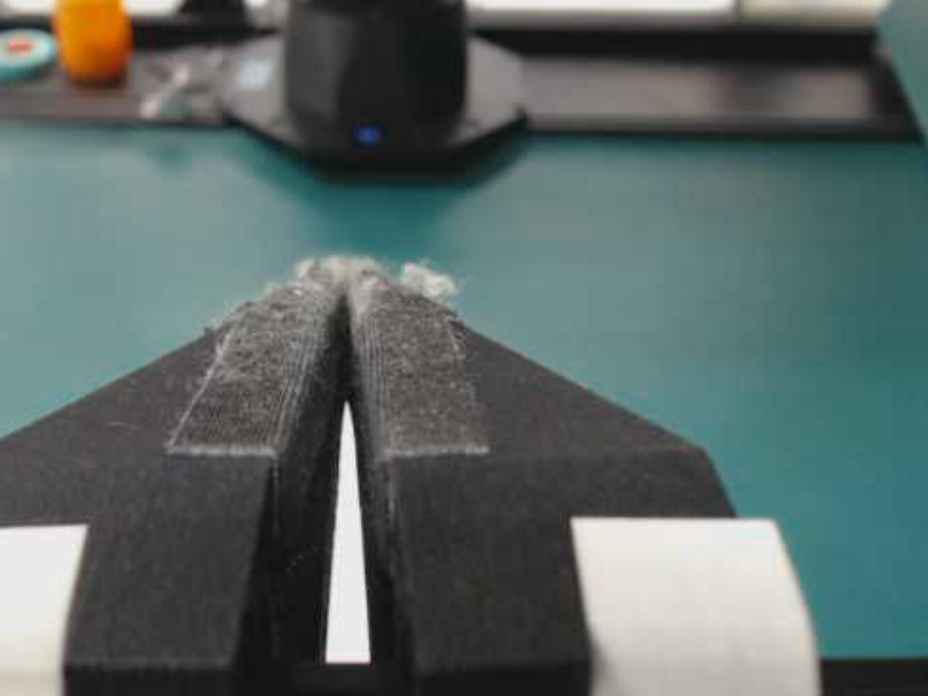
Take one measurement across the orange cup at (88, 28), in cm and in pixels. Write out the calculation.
Real size ≈ 5.1 cm
Endpoints: (56, 32), (130, 23)
Size in the image = √((130 - 56)² + (32 - 23)²) = 75 px
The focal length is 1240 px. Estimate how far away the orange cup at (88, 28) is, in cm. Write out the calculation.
Depth = focal length × real size / size in the image = 1240 × 5.1 / 75 = 84.3 cm
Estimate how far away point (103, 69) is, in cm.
87.0
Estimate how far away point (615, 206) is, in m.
0.74
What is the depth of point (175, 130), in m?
0.81
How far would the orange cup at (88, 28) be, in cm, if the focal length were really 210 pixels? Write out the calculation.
Depth = focal length × real size / size in the image = 210 × 5.1 / 75 = 14.3 cm
